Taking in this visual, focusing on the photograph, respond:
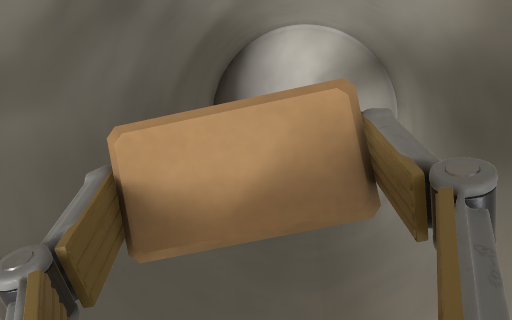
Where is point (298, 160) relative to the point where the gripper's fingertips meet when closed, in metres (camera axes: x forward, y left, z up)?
(-0.007, -0.021, 0.007)

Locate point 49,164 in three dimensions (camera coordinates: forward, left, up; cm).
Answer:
(26.4, 12.4, -0.3)

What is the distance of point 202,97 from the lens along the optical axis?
0.503 metres

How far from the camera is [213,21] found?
1.278ft

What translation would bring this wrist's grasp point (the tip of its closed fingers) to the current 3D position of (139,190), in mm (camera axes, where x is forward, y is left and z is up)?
(-3, 40, -5)

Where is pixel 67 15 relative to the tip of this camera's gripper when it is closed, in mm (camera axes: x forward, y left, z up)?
(60, 94, 84)

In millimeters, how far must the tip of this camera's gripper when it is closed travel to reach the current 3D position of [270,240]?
304

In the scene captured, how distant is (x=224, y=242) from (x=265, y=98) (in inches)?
2.27

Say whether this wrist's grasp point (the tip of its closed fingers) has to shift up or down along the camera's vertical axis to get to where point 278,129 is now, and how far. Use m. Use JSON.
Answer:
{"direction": "up", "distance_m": 0.019}

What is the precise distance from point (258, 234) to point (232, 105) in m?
0.051

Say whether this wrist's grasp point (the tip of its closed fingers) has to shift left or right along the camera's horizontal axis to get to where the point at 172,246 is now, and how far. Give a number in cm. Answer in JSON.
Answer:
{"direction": "left", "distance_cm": 2.7}

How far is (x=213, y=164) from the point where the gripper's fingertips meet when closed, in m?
0.013

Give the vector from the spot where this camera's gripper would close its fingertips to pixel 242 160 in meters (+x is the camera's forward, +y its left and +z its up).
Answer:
(-0.005, 0.000, 0.007)

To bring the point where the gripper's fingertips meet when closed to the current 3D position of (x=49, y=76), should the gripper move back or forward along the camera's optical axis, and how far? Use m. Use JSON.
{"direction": "forward", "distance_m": 0.074}

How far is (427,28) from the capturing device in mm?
320

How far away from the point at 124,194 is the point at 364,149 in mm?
94

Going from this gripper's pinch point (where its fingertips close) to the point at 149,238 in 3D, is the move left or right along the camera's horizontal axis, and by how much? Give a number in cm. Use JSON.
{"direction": "left", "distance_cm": 3.6}

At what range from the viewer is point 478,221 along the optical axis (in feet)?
0.358

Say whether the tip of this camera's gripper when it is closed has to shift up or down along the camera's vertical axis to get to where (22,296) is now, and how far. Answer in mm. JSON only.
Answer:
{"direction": "down", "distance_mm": 28}

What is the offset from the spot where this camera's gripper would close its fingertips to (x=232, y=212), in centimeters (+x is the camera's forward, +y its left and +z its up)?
(-0.6, 0.4, -1.3)
